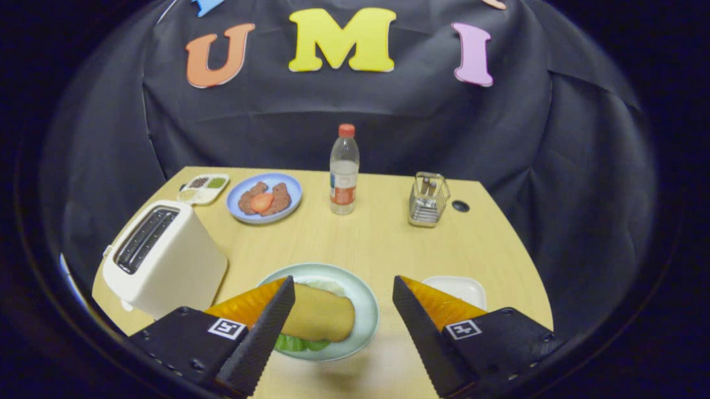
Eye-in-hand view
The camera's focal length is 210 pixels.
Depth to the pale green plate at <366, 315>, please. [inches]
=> 10.9in
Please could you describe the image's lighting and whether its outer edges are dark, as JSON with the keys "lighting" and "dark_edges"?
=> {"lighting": "bright over the table", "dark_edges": true}
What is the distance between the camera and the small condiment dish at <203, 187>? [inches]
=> 19.8in
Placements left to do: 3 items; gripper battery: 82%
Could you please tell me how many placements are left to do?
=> 3 items
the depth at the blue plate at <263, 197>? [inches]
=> 19.0in
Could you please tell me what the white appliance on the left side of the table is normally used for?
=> It is a toaster, normally used for browning slices of bread.
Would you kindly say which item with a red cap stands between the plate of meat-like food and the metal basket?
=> A clear plastic bottle with a red cap stands between them.
